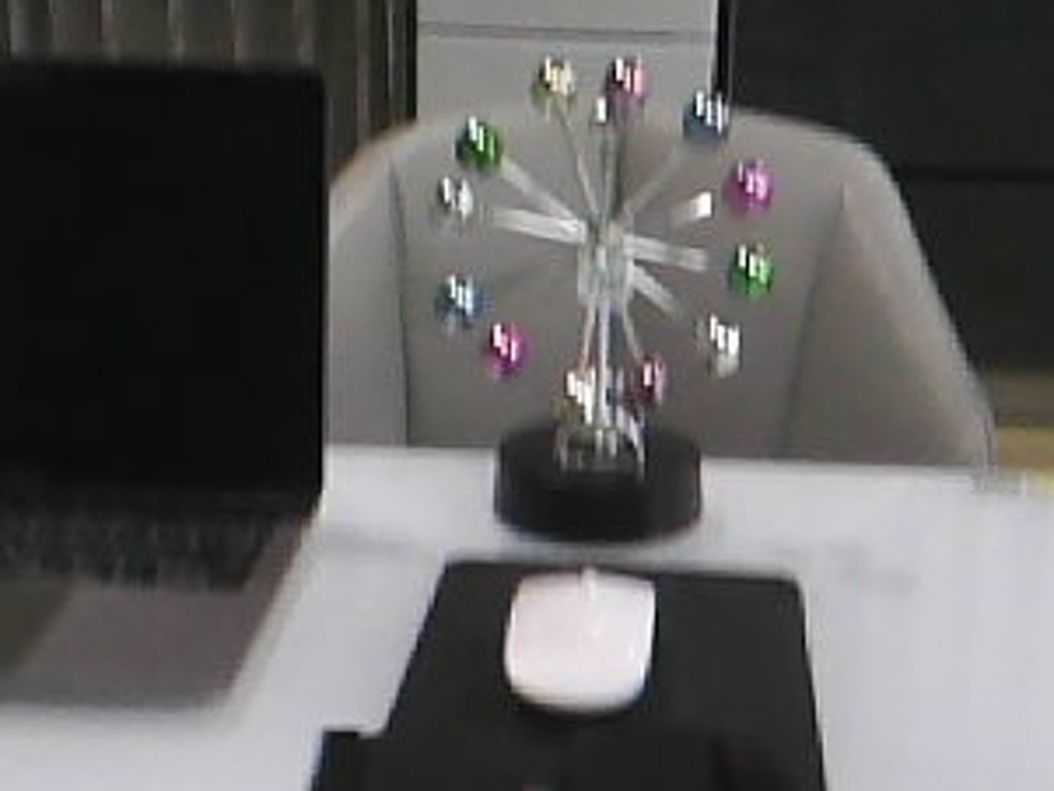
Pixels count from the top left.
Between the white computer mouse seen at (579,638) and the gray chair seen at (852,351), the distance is 402 millimetres.
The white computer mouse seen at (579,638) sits 669 millimetres from the camera.
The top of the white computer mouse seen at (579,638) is 27 millimetres above the table.
